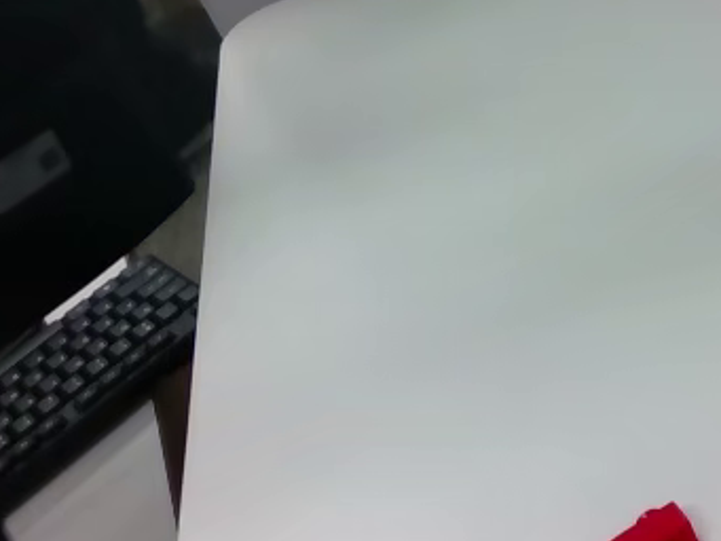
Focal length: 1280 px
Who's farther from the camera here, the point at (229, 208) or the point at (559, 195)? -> The point at (229, 208)
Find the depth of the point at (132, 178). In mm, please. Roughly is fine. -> Roughly 797 millimeters
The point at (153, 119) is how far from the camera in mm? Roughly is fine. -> Roughly 783 millimeters
